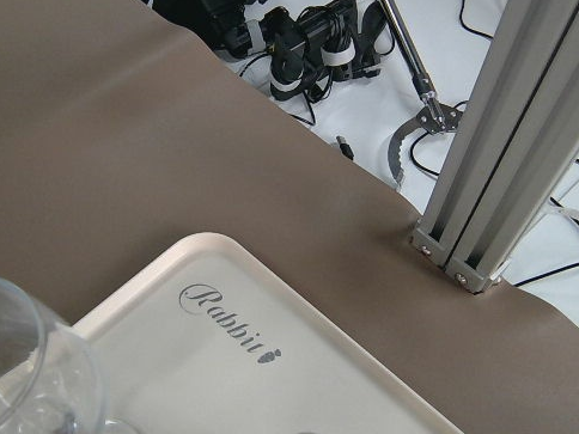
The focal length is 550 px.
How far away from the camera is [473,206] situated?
0.369 metres

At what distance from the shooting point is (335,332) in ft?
1.292

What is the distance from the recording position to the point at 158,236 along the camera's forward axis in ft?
1.463

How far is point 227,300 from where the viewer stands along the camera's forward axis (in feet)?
1.354

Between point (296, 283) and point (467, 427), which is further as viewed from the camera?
point (296, 283)

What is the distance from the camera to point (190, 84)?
21.64 inches

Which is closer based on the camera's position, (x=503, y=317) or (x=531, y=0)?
(x=531, y=0)

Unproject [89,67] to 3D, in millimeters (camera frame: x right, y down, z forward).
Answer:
(-208, -155, 561)

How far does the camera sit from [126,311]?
1.326 ft

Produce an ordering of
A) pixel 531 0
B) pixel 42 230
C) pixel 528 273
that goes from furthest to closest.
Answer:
pixel 528 273 → pixel 42 230 → pixel 531 0

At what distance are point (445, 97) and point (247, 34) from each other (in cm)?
26.6

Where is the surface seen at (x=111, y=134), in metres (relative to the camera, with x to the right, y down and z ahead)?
(-0.166, -0.077, 0.508)

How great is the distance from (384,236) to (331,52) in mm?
265

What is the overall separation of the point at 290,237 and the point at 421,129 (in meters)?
0.293

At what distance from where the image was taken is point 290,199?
0.470 meters

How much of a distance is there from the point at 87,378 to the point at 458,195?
0.261 m

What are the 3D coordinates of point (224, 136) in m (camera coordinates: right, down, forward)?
(-0.061, -0.074, 0.510)

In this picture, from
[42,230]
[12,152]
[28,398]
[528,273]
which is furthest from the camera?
[528,273]

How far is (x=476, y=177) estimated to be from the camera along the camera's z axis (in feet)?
1.146

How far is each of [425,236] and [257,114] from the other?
203 millimetres

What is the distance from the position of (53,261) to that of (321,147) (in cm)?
24.8

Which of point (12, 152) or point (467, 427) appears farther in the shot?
point (12, 152)

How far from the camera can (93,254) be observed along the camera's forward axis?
0.434 meters
